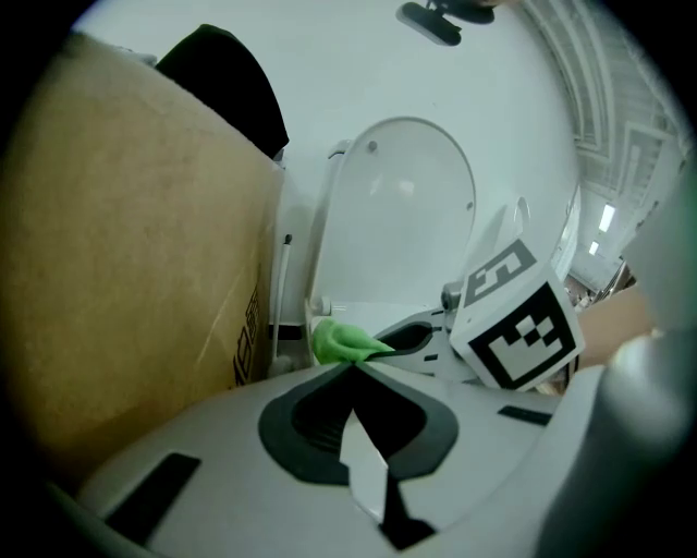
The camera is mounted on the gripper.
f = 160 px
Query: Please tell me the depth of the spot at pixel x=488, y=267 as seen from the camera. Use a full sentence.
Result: The spot at pixel x=488, y=267 appears at a camera distance of 10.4cm.
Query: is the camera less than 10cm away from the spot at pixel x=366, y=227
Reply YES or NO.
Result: NO.
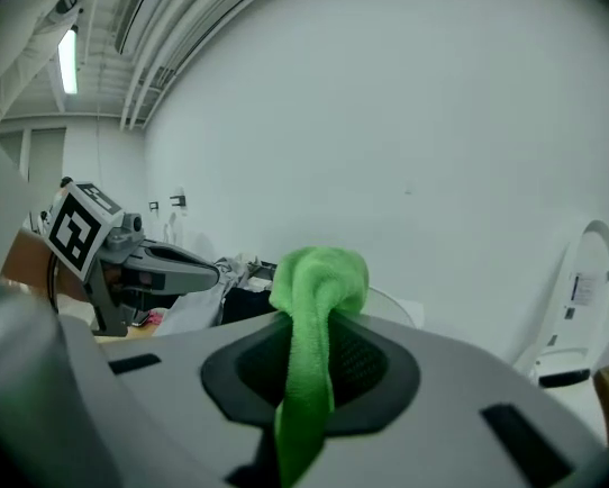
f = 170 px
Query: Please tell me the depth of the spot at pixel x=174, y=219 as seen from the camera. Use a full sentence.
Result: The spot at pixel x=174, y=219 appears at a camera distance of 115.7cm.
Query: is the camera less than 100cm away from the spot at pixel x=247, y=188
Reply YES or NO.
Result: YES.
